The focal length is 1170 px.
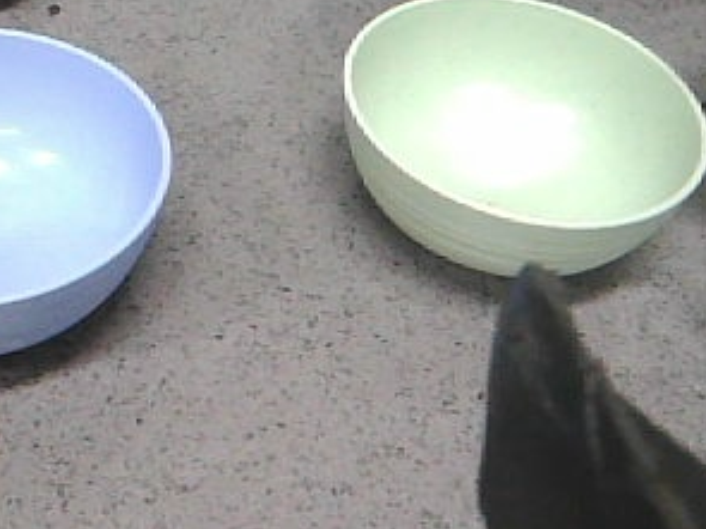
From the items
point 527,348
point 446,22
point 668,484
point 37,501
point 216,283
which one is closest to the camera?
point 668,484

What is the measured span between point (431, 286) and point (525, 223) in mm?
61

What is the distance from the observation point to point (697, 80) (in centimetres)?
55.8

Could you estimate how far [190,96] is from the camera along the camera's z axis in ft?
1.61

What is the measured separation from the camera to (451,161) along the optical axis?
0.48 meters

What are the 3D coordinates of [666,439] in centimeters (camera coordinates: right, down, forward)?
(2.4, 1.3, 9.5)

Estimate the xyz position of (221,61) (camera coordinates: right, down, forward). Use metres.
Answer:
(-0.058, -0.090, 0.511)

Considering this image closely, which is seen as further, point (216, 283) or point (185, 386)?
point (216, 283)

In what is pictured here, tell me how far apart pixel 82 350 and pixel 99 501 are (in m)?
0.06

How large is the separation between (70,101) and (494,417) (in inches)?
12.85

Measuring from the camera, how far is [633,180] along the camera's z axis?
1.499ft

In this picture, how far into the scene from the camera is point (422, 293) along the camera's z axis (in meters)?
0.43

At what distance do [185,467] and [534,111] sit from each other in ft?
0.71

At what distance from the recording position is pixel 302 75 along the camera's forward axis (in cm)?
51.4

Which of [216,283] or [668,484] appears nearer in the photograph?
[668,484]

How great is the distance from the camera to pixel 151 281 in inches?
16.44

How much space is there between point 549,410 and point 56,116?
0.34 metres

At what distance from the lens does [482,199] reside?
46.9 cm

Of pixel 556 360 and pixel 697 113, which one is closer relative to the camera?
pixel 556 360

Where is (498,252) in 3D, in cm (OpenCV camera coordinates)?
(4.9, -0.4, 40.4)

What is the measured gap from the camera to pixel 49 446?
36.4 centimetres

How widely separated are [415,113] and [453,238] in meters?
0.09

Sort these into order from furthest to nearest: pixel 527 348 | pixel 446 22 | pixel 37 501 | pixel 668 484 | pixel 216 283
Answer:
pixel 446 22 → pixel 216 283 → pixel 37 501 → pixel 527 348 → pixel 668 484
